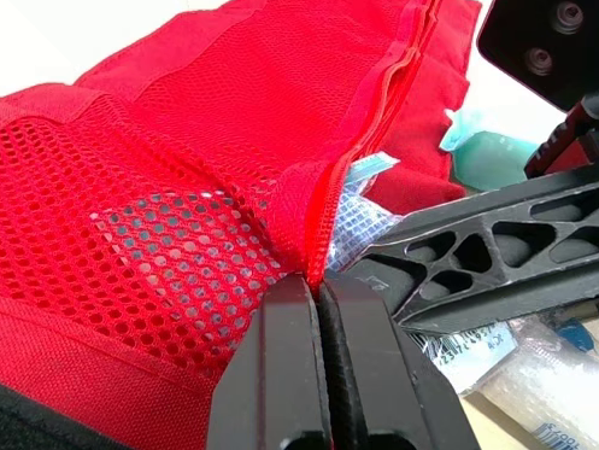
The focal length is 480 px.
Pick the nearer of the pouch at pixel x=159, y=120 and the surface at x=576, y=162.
the surface at x=576, y=162
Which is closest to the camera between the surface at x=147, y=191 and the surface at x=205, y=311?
the surface at x=205, y=311
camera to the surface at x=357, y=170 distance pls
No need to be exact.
11 centimetres
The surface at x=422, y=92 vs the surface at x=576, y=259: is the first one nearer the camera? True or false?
false
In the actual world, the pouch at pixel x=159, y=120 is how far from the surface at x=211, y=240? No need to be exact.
6 centimetres
